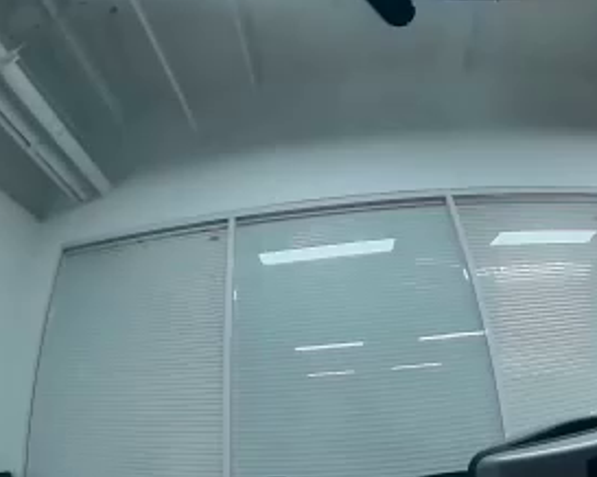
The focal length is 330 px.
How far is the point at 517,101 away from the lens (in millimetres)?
2003

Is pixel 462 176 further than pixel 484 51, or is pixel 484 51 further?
pixel 484 51

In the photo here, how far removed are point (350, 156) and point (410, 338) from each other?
1.017m

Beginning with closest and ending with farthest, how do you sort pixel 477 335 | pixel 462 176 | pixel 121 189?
pixel 477 335
pixel 462 176
pixel 121 189

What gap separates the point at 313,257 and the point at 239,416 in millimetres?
768

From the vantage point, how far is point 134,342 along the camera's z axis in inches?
53.81

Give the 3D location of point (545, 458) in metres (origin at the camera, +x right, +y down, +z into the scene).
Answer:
(0.120, 0.095, 0.113)

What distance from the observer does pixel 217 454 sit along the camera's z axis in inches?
42.11

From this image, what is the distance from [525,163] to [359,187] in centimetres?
97.3

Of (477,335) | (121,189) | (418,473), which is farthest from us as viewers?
(121,189)

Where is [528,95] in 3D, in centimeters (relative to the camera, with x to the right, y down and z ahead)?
(154.2, -104.4, 204.4)

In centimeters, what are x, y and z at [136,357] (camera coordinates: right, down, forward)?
(-74.1, 51.8, 132.4)

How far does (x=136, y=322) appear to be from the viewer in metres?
1.423

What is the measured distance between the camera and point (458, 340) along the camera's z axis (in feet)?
4.038

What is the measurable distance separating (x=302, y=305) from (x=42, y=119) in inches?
62.69

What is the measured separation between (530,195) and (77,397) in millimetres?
2474

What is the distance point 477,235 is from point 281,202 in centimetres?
95.6

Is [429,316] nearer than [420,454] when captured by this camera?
No

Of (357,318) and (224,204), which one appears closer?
(357,318)

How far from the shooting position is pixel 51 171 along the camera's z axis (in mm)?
1669

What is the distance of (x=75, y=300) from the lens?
152.9 centimetres

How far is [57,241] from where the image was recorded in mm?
1757

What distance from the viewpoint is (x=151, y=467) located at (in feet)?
3.434
